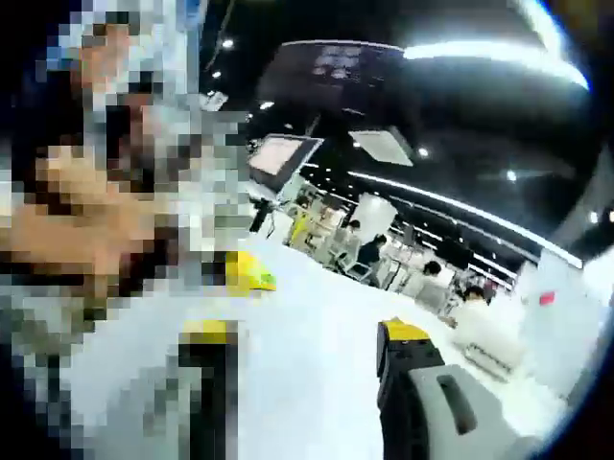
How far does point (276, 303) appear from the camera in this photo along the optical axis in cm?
35.1

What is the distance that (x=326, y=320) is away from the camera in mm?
374

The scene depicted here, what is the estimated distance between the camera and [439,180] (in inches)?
135.17

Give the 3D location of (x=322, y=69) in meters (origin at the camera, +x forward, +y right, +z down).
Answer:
(0.576, 0.057, -0.617)

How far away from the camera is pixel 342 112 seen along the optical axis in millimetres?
584

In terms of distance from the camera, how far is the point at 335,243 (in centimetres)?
408.2

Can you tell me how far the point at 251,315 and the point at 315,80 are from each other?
0.779 meters

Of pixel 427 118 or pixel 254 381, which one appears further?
pixel 427 118

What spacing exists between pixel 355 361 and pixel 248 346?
174mm

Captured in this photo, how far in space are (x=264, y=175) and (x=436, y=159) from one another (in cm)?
351.7

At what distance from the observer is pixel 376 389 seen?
0.211 metres

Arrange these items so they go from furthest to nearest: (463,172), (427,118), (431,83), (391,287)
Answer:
1. (391,287)
2. (463,172)
3. (427,118)
4. (431,83)

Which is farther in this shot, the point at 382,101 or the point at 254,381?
the point at 382,101

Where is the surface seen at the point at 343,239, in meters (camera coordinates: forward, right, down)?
(3.875, 0.700, 0.124)

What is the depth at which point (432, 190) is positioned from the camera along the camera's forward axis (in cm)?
399.0

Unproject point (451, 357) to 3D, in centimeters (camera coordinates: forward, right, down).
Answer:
(39.5, 42.5, 37.2)

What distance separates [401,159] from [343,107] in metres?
3.159

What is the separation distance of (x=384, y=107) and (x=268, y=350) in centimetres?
335.2

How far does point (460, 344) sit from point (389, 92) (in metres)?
2.931

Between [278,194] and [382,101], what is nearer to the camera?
[278,194]

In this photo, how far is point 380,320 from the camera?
1.648ft

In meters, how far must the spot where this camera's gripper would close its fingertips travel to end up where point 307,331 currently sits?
0.210

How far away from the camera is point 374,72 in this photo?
0.495 m

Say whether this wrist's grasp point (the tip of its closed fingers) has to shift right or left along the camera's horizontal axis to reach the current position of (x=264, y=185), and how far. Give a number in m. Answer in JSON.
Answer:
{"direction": "left", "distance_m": 0.158}

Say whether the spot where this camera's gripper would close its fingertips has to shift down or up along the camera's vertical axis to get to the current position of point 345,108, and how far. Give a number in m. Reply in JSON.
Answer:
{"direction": "up", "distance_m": 0.468}

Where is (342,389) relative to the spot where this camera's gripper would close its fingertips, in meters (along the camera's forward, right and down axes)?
(0.068, 0.032, 0.143)

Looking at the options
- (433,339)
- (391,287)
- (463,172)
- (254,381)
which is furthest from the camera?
(391,287)
